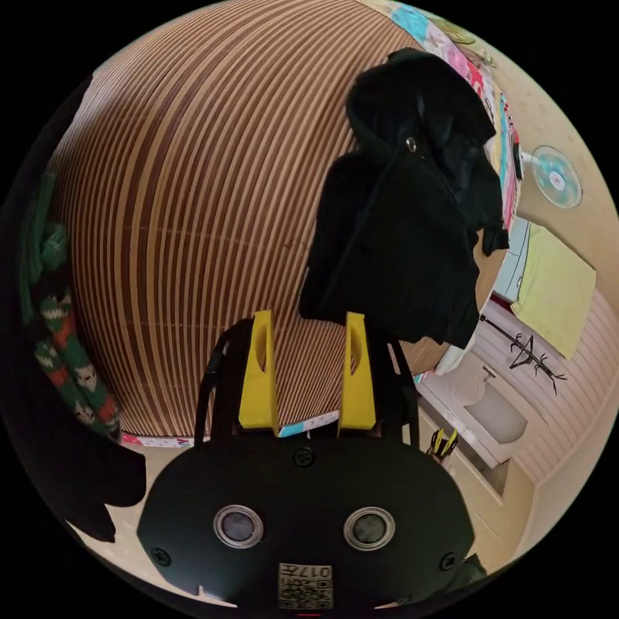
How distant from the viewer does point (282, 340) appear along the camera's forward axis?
229mm

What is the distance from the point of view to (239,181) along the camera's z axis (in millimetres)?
120

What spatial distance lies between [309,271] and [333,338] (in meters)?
0.122

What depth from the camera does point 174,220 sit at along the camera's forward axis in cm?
11.1

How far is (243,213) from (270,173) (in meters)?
0.043

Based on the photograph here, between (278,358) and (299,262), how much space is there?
130mm

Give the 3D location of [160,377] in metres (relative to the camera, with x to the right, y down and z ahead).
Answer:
(-0.187, 0.076, 0.169)

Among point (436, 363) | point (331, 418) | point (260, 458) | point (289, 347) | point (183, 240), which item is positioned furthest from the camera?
point (436, 363)

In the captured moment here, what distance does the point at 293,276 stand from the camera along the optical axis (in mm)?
192

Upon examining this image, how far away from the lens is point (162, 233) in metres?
0.110

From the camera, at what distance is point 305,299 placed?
0.206 meters

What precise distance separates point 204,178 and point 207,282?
0.304ft

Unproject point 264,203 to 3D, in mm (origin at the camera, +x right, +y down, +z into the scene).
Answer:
(-43, -99, 139)

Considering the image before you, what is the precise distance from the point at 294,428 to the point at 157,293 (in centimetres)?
36.1

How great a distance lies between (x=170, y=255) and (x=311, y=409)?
36.5cm

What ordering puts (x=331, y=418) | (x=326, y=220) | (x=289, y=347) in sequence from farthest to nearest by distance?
(x=331, y=418) → (x=289, y=347) → (x=326, y=220)

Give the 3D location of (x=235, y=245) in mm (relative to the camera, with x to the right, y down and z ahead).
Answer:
(-70, -64, 149)

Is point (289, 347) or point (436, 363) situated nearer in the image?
point (289, 347)

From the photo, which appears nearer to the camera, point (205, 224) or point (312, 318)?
point (205, 224)

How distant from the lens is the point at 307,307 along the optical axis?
21.0 centimetres

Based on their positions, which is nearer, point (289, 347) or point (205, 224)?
point (205, 224)

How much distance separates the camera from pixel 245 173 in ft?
0.391

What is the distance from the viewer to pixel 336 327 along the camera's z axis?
267mm
